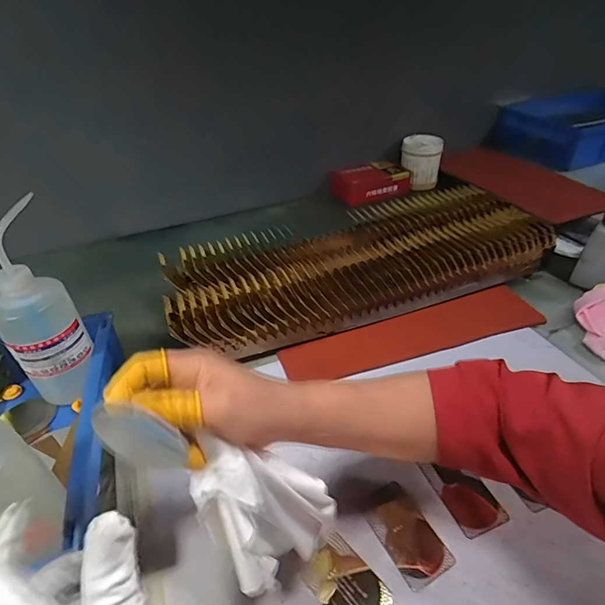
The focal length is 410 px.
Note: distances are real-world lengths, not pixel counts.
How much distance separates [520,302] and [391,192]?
45.0 cm

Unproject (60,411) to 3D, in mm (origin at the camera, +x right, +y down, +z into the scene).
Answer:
(-276, 125, 464)

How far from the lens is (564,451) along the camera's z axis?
0.27 m

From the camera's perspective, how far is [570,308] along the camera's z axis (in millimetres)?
624

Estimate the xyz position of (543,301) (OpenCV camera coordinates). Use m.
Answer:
(0.375, -0.001, 0.632)

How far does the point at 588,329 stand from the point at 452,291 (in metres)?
0.19

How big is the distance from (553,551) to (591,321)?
34.0 cm

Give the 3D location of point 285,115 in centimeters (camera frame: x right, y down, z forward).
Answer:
(-4.3, -48.1, 104.7)

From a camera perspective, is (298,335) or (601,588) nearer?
(601,588)

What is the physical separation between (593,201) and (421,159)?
386mm

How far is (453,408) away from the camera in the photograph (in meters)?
0.31

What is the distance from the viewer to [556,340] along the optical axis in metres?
0.57

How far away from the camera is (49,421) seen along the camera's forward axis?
454mm

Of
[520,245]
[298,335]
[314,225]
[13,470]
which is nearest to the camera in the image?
[13,470]

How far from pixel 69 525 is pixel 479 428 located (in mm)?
324

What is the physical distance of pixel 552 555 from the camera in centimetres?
36.0

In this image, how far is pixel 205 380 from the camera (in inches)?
10.20

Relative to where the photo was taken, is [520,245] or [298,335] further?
[520,245]

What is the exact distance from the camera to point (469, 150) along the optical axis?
0.97m

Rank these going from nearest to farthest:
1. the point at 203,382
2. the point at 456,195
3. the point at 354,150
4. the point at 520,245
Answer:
the point at 203,382, the point at 520,245, the point at 456,195, the point at 354,150

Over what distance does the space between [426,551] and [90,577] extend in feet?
0.97

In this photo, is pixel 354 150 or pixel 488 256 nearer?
pixel 488 256

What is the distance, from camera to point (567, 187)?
35.01 inches
